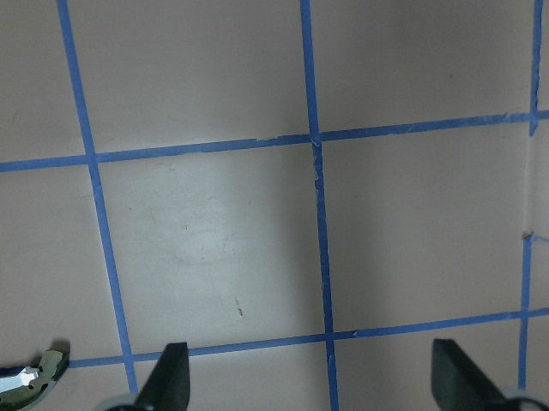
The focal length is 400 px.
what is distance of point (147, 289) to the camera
Around 45.5 cm.
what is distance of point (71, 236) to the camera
Around 43.8 cm.
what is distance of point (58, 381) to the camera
Around 47.3 cm.
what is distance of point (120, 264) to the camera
Around 44.7 cm.
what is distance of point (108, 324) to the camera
Around 46.1 cm.
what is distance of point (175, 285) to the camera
Around 45.5 cm.
